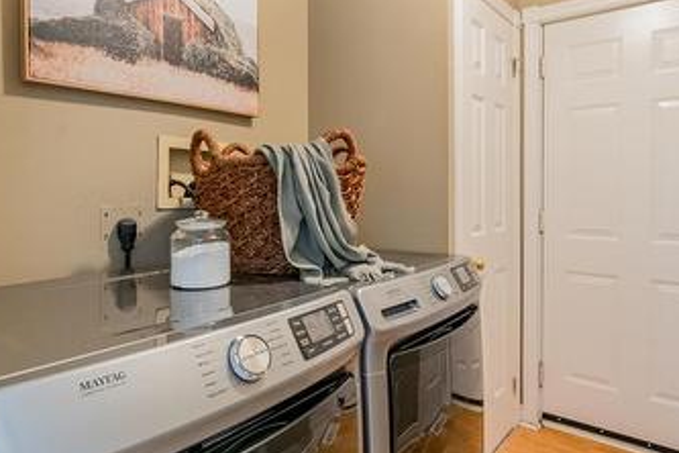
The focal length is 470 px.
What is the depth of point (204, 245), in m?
1.089
